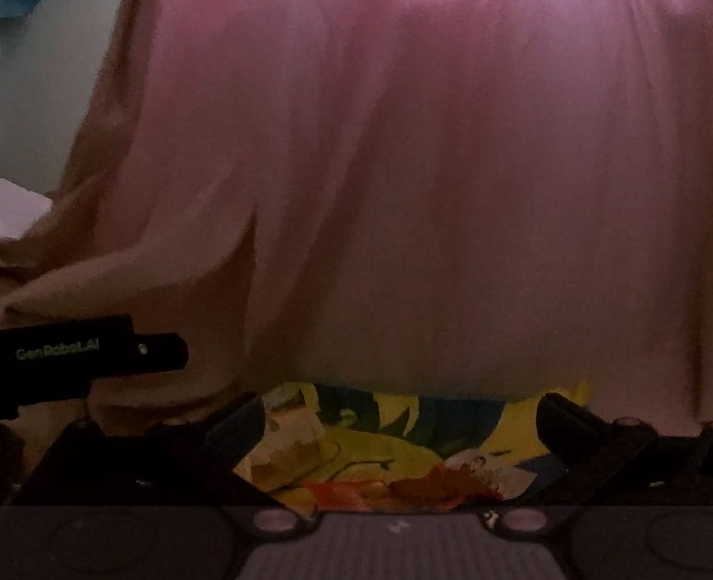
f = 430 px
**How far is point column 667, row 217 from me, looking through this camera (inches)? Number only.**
16.4

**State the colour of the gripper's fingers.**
Black

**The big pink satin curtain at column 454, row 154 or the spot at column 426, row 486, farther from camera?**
big pink satin curtain

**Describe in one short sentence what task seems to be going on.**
The gripper seems to be being used to handle or arrange a large draped cloth, though it isn't holding anything yet.

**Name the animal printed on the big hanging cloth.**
There's no animal on it; the cloth is plain.

